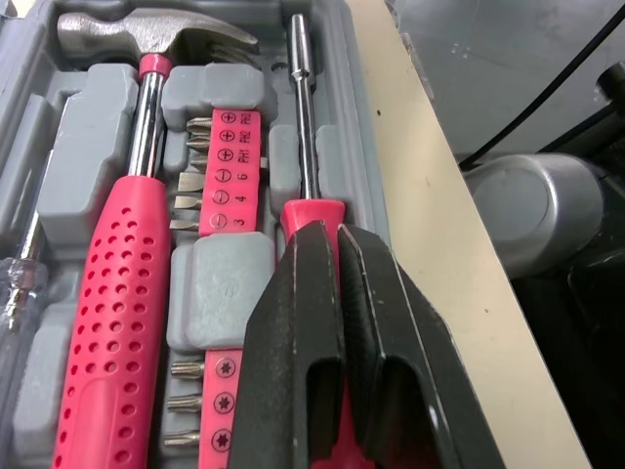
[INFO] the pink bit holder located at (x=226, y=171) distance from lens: 11.5 centimetres
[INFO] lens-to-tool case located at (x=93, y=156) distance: 11.5 centimetres
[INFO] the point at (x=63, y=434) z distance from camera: 8.3 centimetres
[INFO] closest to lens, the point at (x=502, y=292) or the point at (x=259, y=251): The point at (x=259, y=251)
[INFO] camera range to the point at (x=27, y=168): 11.9 centimetres
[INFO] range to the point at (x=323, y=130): 12.4 centimetres
